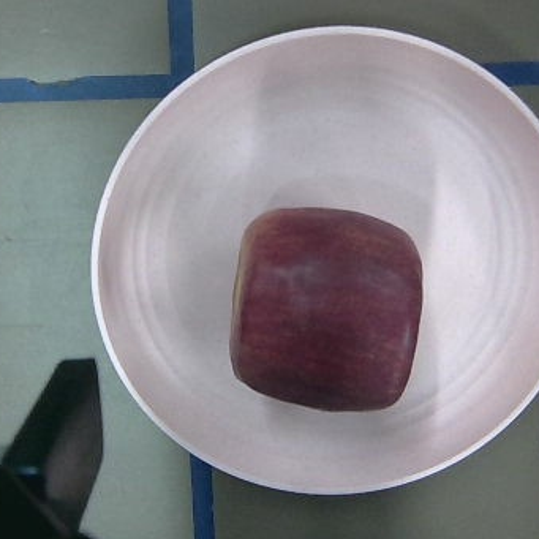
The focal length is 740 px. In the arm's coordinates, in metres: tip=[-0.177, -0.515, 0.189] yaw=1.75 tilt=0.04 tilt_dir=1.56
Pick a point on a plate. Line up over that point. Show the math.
Plate: pixel (369, 120)
Going straight down, the gripper lands at: (297, 253)
Gap right in the picture ≈ 0.032 m
Gap up in the picture ≈ 0.038 m
Picture right, in the arm's axes = (cos(yaw), sin(yaw)) = (cos(1.75), sin(1.75)) = (-0.178, 0.984)
Picture up, in the arm's axes = (-sin(yaw), cos(yaw)) = (-0.984, -0.178)
Move = gap right · picture right + gap up · picture up = 0.032 · (-0.178, 0.984) + 0.038 · (-0.984, -0.178) = (-0.043, 0.025) m
Target = tip + move = (-0.177, -0.515) + (-0.043, 0.025) = (-0.220, -0.490) m
Length of the move = √((-0.043)² + 0.025²) = 0.050 m
Lined up before the move (within 0.02 m)? 0.050 ≥ 0.02, so no
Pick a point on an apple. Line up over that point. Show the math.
Apple: pixel (329, 278)
Going straight down, the gripper lands at: (297, 253)
Gap right in the picture ≈ 0.010 m
Gap up in the picture ≈ -0.007 m
Picture right, in the arm's axes = (cos(yaw), sin(yaw)) = (cos(1.75), sin(1.75)) = (-0.178, 0.984)
Picture up, in the arm's axes = (-sin(yaw), cos(yaw)) = (-0.984, -0.178)
Move = gap right · picture right + gap up · picture up = 0.010 · (-0.178, 0.984) + (-0.007) · (-0.984, -0.178) = (0.005, 0.011) m
Target = tip + move = (-0.177, -0.515) + (0.005, 0.011) = (-0.172, -0.504) m
Length of the move = √(0.005² + 0.011²) = 0.012 m
Lined up before the move (within 0.02 m)? 0.012 < 0.02, so yes
